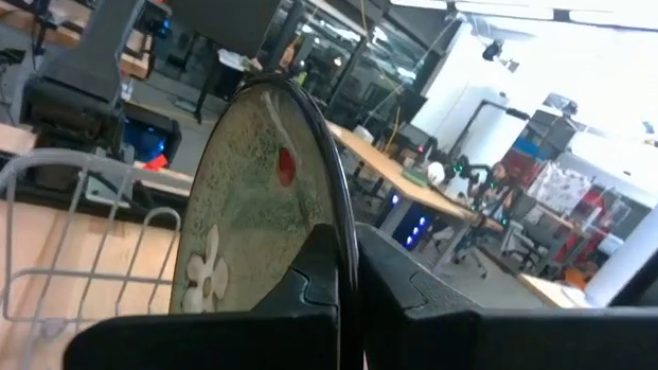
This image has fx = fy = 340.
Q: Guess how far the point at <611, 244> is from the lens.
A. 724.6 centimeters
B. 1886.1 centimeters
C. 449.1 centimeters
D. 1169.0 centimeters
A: C. 449.1 centimeters
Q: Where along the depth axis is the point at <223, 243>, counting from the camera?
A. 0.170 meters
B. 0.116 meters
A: A. 0.170 meters
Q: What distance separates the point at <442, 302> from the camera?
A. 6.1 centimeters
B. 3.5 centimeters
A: A. 6.1 centimeters
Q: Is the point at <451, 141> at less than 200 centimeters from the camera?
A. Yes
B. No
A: B. No
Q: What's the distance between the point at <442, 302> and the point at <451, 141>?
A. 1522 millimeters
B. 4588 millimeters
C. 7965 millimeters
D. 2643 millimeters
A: B. 4588 millimeters
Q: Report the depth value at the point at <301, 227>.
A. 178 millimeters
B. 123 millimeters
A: B. 123 millimeters
